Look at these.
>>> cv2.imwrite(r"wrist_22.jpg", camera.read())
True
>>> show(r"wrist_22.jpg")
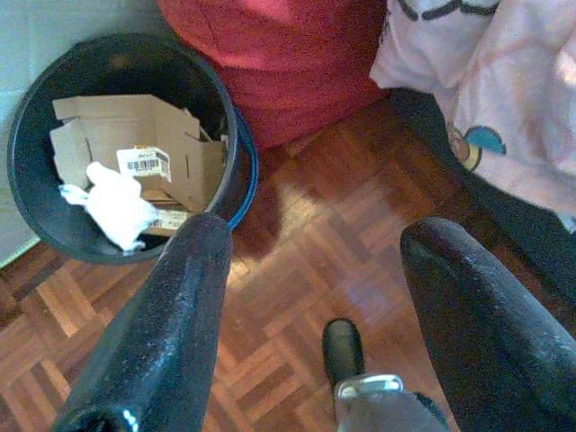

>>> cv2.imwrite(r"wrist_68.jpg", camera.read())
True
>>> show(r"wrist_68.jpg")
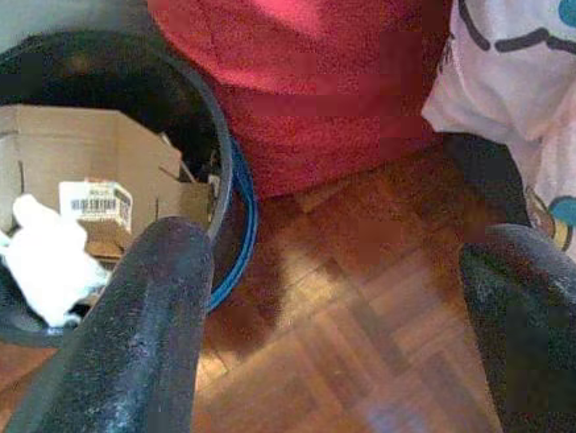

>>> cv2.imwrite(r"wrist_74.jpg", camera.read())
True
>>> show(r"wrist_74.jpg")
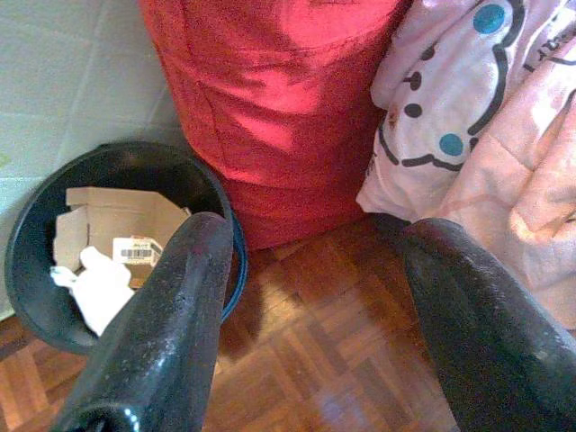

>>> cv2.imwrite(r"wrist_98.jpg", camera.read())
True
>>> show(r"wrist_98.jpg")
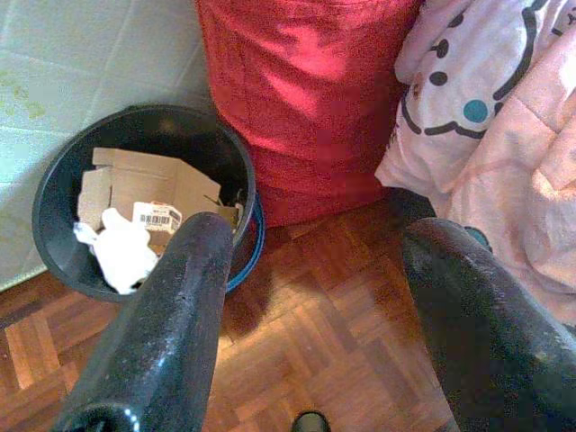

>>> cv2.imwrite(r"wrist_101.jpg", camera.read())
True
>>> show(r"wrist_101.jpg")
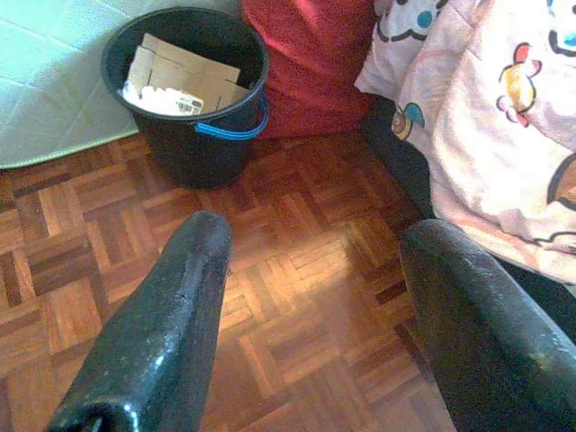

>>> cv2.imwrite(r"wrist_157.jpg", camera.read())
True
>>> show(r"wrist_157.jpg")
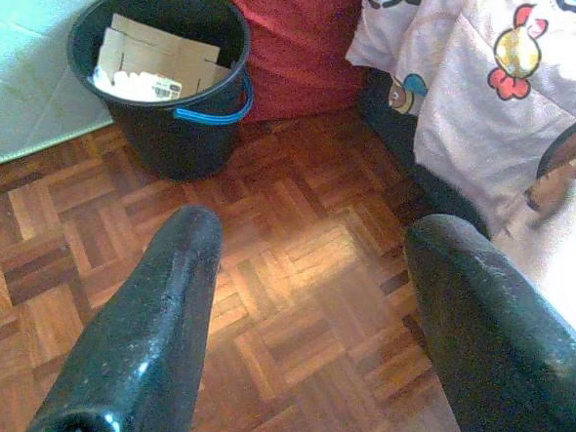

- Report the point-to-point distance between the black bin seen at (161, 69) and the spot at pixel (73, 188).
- The distance is about 32.1 centimetres.
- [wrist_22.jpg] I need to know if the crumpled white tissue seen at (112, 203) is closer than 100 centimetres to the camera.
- yes
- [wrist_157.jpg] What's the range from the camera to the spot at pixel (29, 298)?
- Somewhere near 73.8 centimetres.
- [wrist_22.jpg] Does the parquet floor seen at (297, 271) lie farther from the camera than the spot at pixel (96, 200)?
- yes
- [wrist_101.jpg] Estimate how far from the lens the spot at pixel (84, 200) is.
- The depth is 83.6 centimetres.
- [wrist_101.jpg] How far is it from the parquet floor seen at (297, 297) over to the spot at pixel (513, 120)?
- It comes to 50.4 centimetres.
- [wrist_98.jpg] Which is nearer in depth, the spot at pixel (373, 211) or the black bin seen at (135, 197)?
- The black bin seen at (135, 197) is the nearer one.
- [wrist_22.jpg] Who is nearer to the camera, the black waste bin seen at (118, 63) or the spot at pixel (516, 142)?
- The nearer one is the spot at pixel (516, 142).
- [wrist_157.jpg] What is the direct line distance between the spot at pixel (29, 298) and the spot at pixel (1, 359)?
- Best guess: 11.1 centimetres.
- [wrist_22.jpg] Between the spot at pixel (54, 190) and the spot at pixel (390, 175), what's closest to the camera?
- Going with the spot at pixel (54, 190).
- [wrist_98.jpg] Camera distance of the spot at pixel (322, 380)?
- I'd estimate 65.7 centimetres.
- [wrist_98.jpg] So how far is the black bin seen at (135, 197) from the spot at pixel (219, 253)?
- About 58.4 centimetres apart.
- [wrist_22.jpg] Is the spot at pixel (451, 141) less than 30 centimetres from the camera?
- no
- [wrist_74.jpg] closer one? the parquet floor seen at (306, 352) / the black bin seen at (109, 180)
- The black bin, by the look of it.
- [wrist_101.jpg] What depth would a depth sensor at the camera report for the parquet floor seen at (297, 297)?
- 77.2 centimetres.
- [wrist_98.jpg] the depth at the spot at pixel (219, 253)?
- Somewhere near 8.6 centimetres.
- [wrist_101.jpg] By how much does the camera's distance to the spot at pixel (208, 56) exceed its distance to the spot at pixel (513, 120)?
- 26.7 centimetres.
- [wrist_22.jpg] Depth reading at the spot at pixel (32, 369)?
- Roughly 71.6 centimetres from the viewpoint.
